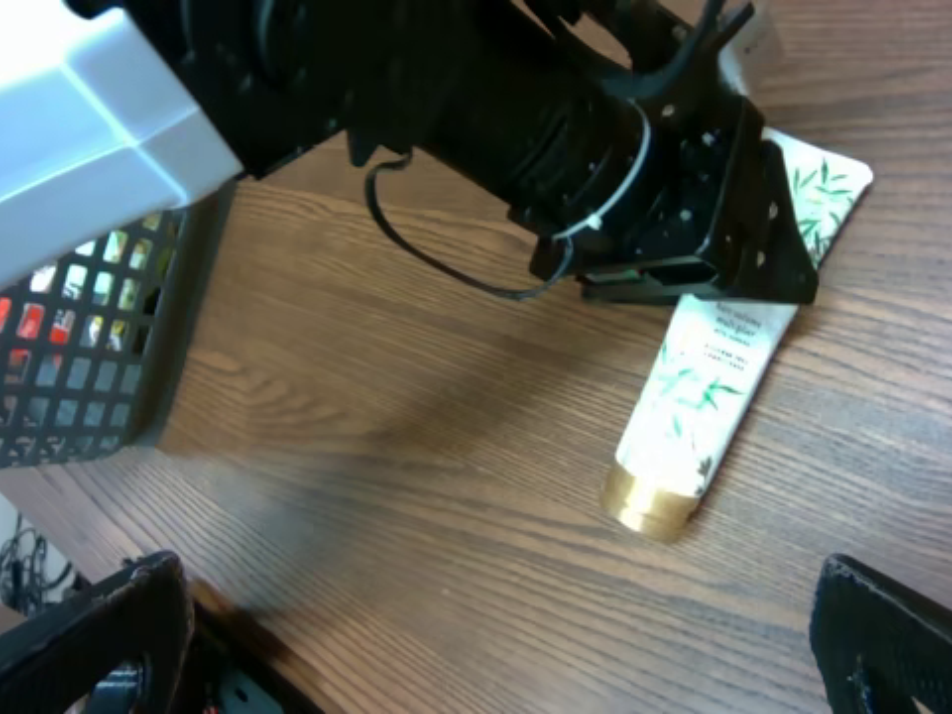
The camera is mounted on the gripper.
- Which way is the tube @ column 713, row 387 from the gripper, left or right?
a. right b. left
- a
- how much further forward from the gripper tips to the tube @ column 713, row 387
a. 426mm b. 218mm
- b
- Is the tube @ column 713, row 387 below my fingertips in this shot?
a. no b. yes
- a
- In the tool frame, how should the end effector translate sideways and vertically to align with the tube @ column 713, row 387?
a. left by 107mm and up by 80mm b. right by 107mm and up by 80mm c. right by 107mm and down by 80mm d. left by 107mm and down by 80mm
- c
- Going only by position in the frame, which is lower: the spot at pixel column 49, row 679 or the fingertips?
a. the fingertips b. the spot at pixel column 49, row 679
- b
